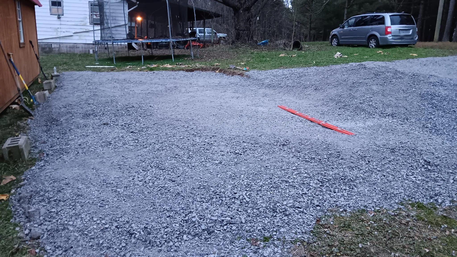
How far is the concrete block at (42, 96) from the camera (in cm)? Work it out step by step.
Edges: (34, 94), (49, 94)
True span ≈ 30.8 cm
Span in pixels = 49 − 34 = 15 px
Focal length ≈ 340 px
Distance from the camera = focal length × true span ÷ span in pixels = 340 × 30.8 ÷ 15 = 698.1 cm
